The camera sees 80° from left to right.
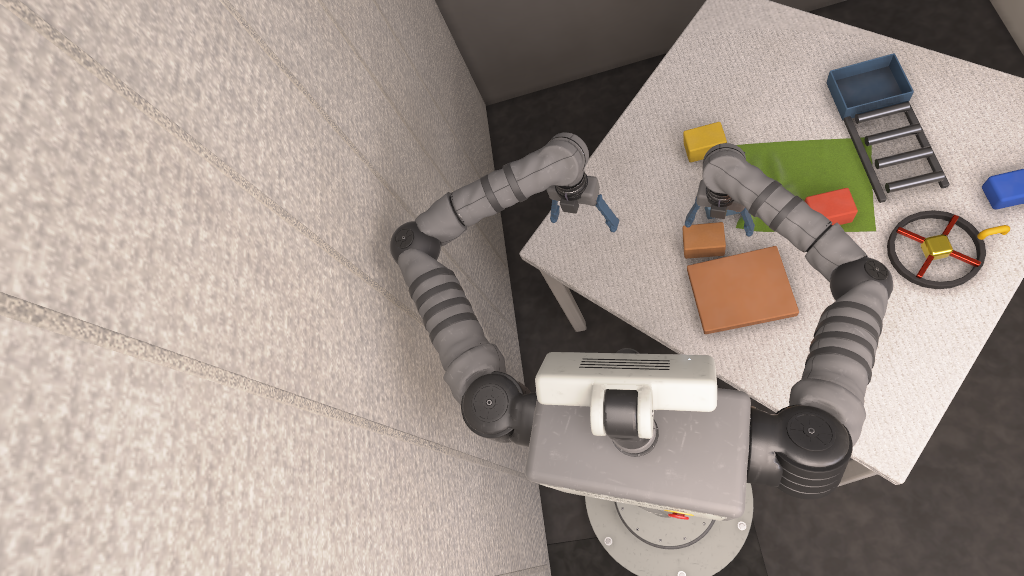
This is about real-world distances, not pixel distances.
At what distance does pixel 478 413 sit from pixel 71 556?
59.4cm

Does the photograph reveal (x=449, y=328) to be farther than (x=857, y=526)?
No

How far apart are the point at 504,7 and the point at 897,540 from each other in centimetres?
226.0

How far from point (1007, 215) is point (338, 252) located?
1.496m

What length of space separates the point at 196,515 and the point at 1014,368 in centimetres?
230.4

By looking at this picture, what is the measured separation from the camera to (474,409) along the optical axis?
101.0 cm

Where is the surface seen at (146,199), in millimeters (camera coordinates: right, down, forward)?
(-395, -96, 661)

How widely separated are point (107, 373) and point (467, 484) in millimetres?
1003

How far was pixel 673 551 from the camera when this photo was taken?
6.404 feet

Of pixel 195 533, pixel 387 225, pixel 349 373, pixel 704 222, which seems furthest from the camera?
pixel 704 222

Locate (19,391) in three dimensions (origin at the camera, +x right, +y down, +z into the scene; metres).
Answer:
(-0.390, 0.082, 0.484)

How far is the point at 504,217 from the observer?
2.621 m

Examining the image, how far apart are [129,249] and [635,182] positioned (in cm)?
133.1

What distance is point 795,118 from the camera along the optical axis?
164.5 cm

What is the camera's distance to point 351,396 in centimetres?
100.2

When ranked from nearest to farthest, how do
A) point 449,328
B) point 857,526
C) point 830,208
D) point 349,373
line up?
point 349,373 < point 449,328 < point 830,208 < point 857,526

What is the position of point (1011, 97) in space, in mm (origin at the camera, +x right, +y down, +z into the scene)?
(1235, -471, 1511)

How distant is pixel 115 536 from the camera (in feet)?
1.762

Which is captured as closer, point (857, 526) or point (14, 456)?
point (14, 456)

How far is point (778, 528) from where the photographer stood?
1.938 meters

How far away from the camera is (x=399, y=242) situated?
116.8 cm

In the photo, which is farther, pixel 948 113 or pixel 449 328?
pixel 948 113

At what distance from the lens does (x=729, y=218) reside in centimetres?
159.3
